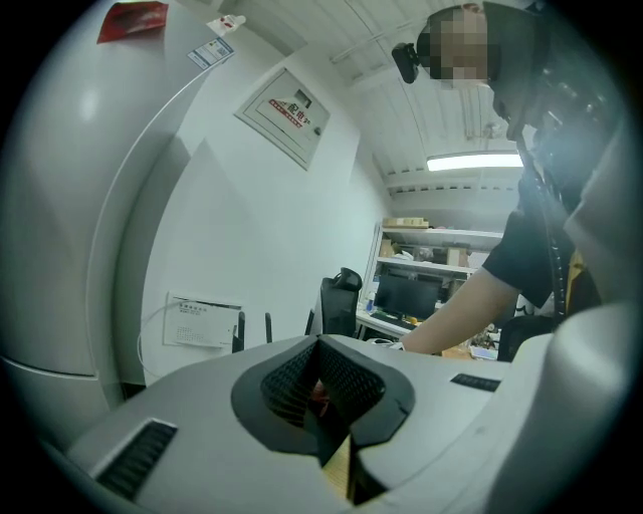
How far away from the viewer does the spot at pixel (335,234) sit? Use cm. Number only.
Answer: 106.3
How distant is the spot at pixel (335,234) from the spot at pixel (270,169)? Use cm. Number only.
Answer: 59.6
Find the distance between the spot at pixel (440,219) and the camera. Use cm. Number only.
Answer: 226.2
